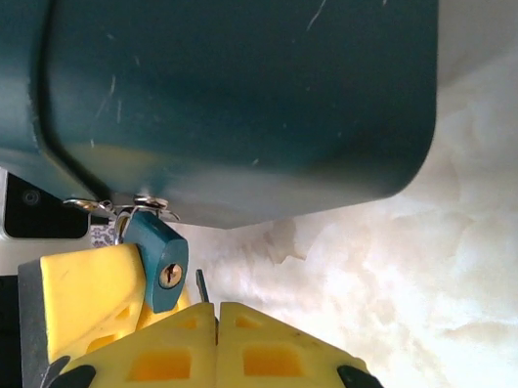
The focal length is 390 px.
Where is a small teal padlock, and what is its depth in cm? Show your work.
Pixel: (159, 257)
Opposite edges: (139, 209), (177, 300)
Size in the image = sqrt((177 - 139)^2 + (300 - 209)^2) = 99 px
Real size ≈ 3.1 cm
Depth = focal length * real size / size in the image = 390 * 3.1 / 99 = 12.2 cm
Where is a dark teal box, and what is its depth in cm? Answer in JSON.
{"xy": [197, 66], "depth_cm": 5.6}
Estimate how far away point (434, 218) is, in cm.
12.6
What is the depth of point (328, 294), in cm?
18.2
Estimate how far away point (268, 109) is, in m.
0.058
